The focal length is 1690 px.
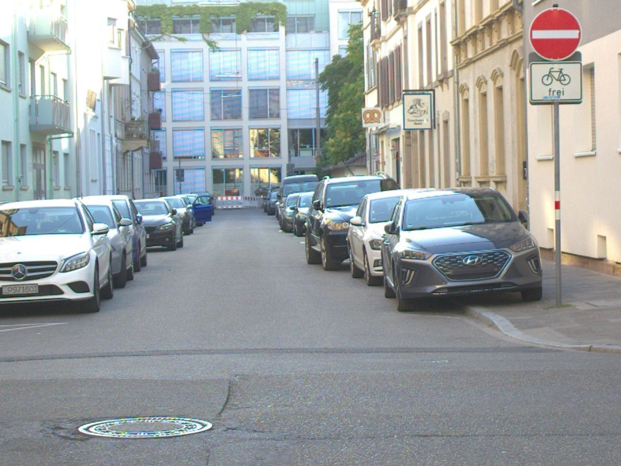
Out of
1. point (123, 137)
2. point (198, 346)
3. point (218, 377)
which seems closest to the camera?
point (218, 377)

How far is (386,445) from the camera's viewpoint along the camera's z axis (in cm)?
925

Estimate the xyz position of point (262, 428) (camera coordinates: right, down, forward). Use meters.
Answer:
(-0.28, 1.13, 9.86)

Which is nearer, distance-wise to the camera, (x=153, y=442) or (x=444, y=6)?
(x=153, y=442)

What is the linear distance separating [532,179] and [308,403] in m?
22.6

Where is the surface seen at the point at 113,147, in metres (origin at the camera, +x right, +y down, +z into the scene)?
(-8.48, -3.63, 72.43)

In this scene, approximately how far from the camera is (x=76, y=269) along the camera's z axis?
68.6 ft

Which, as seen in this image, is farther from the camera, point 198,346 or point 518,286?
point 518,286

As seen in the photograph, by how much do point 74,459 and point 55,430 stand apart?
0.95 meters

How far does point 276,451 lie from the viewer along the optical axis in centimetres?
917

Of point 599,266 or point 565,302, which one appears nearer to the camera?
point 565,302

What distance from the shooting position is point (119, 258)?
2254cm

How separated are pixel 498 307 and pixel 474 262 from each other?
806 mm

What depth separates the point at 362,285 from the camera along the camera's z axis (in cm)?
2670

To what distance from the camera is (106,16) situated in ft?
237

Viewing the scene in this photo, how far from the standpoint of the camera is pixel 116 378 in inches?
510

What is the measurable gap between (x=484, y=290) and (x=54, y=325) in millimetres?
5125

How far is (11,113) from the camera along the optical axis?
148 ft

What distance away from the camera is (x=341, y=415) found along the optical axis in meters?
10.4

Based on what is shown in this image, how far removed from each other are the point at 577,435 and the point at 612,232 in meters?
15.7

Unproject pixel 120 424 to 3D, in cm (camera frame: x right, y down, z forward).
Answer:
(-115, 114, 1021)

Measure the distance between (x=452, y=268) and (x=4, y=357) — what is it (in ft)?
20.5

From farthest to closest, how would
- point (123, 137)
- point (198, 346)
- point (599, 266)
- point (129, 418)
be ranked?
point (123, 137) → point (599, 266) → point (198, 346) → point (129, 418)
